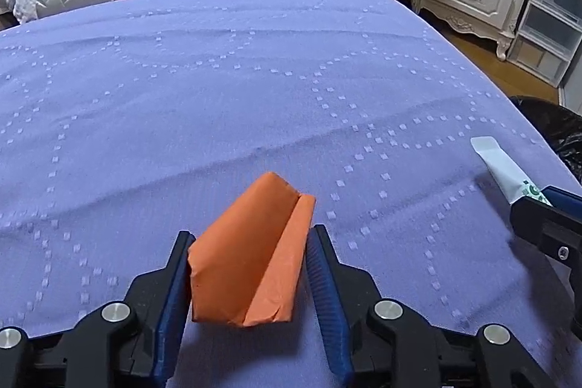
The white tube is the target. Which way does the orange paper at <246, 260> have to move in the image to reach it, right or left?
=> right
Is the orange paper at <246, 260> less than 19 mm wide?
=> No.
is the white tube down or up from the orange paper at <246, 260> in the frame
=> up
